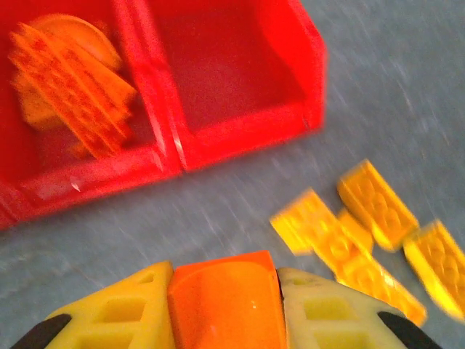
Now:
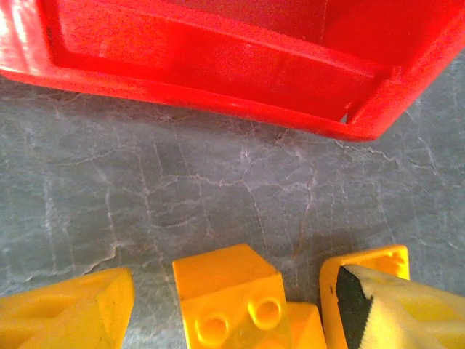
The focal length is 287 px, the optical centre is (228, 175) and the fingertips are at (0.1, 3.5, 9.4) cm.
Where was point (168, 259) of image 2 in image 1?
[266, 221]
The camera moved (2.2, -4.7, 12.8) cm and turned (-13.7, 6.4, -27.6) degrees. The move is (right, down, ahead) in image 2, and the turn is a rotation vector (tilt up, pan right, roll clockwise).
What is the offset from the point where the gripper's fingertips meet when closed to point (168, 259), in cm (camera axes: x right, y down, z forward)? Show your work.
Match in image 1: (266, 221)
Lens distortion: small
Without the rotation = (266, 221) rotated by (13.7, -6.4, 27.6) degrees = (226, 159)
Shift in y = 159 − 259 = -100 px
Pixels from centre = 159 − 175 = -16 px
Depth = (focal length × move down − pixels from centre × move ahead) ÷ shift = (287 × (-4.7) − (-16) × 12.8) ÷ (-100) = (-1348.9 − (-204.8)) ÷ (-100) = -1144.1 ÷ (-100) = 11.4 cm
Right of the camera = (x − centre x) × depth ÷ focal length = (168 − 228) × 11.4 ÷ 287 = -2.4 cm
Down from the camera = (y − centre y) × depth ÷ focal length = (259 − 175) × 11.4 ÷ 287 = 3.3 cm
From the fingertips = (right, down, depth) − fingertips = (-2.4, 3.3, 11.4) − (0.1, 3.5, 9.4) = (-2.5, -0.2, 2.0) cm
If I closed now, would that point be between the fingertips? no
